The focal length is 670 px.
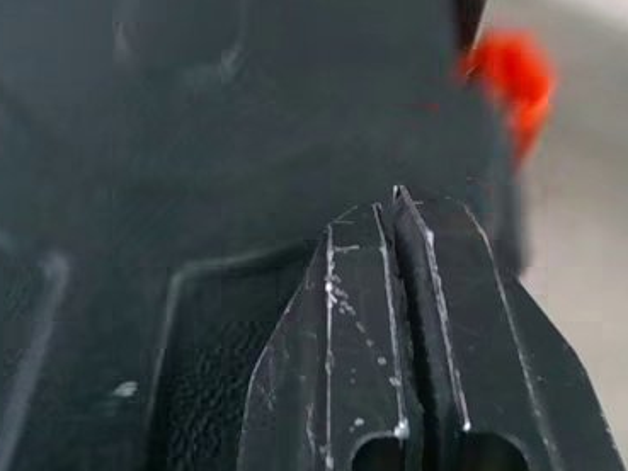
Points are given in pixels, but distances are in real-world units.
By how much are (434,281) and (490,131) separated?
0.172 ft

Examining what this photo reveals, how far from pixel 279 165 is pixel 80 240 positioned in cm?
3.0

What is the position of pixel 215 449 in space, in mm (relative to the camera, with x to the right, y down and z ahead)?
(-11, 24, 79)

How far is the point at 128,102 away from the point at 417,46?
0.052 meters

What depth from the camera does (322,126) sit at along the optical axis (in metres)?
0.106

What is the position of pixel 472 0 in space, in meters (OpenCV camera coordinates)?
(0.033, -0.049, 0.136)

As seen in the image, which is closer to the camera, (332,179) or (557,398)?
(557,398)

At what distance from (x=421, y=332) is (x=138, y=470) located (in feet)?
0.119

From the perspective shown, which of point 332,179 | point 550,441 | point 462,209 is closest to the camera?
point 550,441

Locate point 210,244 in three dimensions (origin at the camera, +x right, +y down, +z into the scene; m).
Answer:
(-0.014, 0.001, 0.092)

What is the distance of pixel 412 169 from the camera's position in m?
0.103

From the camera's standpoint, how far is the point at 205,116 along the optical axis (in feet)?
0.345

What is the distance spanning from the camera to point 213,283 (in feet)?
0.293

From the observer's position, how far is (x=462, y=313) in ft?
0.208

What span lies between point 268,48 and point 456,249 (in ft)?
0.199

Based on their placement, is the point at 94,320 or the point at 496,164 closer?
the point at 94,320

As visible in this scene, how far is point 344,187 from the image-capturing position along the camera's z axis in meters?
0.099

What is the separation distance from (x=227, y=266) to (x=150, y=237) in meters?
0.011

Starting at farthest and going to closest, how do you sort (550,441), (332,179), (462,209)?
(332,179) > (462,209) > (550,441)

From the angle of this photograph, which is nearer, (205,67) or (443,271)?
(443,271)

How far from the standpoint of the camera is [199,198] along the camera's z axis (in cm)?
9.6

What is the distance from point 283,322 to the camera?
0.067 m

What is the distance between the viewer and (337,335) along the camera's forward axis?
0.206 ft
